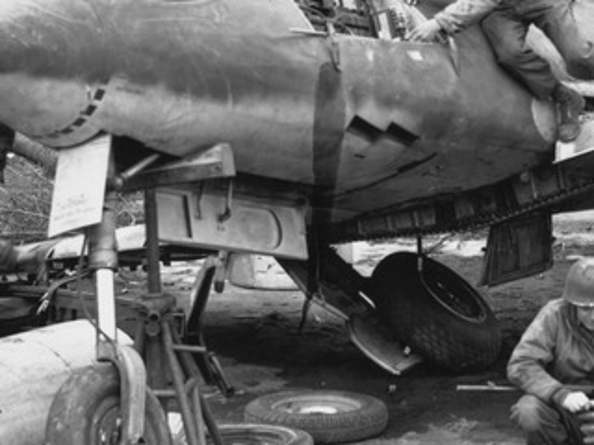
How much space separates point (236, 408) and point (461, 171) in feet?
7.15

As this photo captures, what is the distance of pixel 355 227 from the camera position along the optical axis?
10.2 meters

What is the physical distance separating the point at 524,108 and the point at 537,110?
5.5 inches

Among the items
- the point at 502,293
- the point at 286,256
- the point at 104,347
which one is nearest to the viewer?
the point at 104,347

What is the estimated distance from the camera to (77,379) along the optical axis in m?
6.54

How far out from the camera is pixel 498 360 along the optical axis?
10.7 meters

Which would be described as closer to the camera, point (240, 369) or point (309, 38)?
point (309, 38)

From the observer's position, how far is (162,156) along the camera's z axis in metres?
7.24

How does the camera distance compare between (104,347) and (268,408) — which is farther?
(268,408)

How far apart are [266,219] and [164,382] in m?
1.30

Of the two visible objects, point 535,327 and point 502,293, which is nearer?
point 535,327

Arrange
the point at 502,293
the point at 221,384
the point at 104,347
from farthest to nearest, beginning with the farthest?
the point at 502,293 → the point at 221,384 → the point at 104,347

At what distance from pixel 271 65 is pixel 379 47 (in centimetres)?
88

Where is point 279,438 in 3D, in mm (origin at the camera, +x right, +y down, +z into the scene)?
(-97, 1230, 8227)

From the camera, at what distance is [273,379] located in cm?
1051

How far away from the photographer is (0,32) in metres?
6.64

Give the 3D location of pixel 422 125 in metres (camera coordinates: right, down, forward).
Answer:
(0.72, -0.57, 8.29)

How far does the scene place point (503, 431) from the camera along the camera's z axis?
879 cm

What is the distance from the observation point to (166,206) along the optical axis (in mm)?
7677

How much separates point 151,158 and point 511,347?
193 inches

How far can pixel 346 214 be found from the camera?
31.5 feet

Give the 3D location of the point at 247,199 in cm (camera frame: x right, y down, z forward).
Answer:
(-27, -13, 814)

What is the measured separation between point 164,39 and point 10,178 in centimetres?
1187
